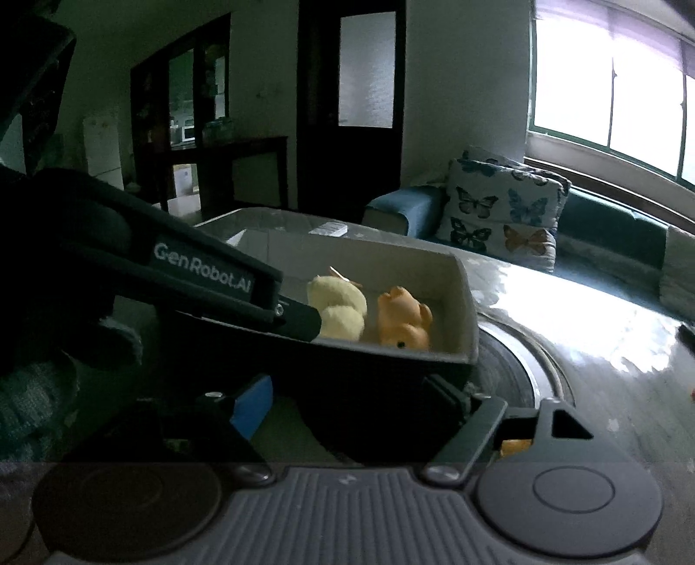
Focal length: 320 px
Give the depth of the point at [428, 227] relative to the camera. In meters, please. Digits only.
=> 1.47
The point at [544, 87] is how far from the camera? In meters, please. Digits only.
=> 1.68
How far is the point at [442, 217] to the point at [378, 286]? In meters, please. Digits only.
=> 1.25
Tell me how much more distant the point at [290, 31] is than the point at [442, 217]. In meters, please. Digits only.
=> 0.25
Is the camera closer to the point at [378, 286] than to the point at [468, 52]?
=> yes
